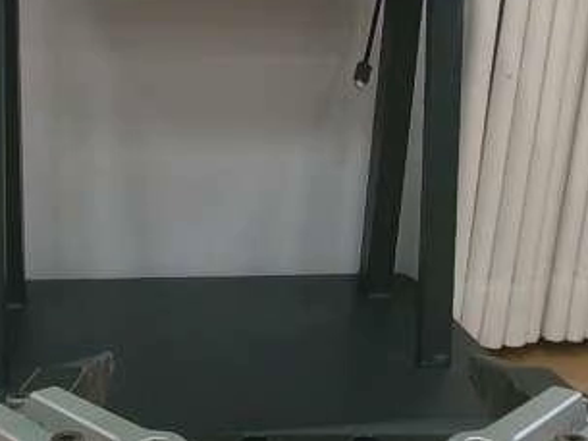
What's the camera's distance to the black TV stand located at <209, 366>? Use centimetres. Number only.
88.5
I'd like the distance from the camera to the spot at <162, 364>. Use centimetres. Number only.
88.0
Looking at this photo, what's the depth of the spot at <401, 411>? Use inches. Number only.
32.6
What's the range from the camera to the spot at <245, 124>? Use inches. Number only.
43.9
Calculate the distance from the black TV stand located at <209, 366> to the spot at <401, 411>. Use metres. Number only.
0.226
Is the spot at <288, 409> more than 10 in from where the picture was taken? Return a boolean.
True
